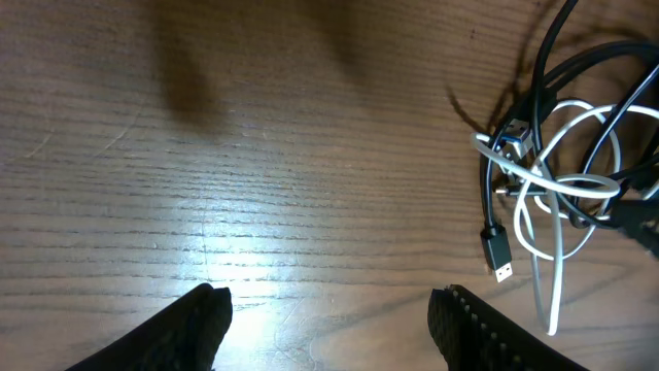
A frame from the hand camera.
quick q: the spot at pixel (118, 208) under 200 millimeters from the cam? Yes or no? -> yes
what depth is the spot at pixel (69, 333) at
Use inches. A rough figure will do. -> Around 6 inches.
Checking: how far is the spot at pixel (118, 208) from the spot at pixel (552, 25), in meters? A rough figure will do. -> The distance is about 0.22 meters.
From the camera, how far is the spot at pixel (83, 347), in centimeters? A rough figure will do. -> 16 centimeters or so.
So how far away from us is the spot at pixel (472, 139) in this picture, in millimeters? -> About 179 millimeters from the camera.
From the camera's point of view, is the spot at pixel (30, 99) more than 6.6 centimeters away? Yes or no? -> yes
